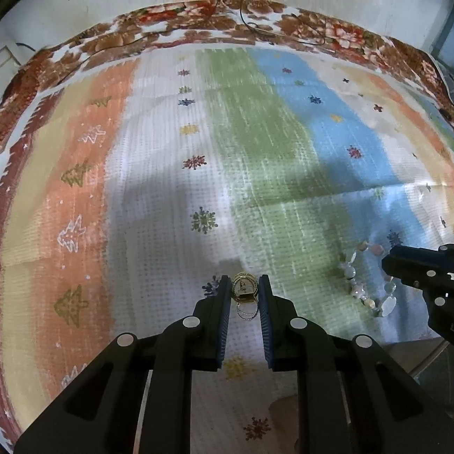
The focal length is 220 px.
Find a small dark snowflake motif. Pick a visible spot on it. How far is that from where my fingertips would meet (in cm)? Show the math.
Where the fingertips would meet: at (243, 286), depth ≈ 13.1 cm
Small dark snowflake motif: at (196, 161), depth ≈ 19.5 cm
Forward = object depth - fingertip depth = 19.5 - 13.1 = 6.4 cm
Right of the fingertips ≈ -4.5 cm
Down from the fingertips ≈ -10.1 cm
Distance = √(forward² + right² + down²) = √(6.4² + (-4.5)² + (-10.1)²) = 12.8 cm
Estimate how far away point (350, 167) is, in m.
0.220
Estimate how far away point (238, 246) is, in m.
0.170
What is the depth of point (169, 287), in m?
0.150
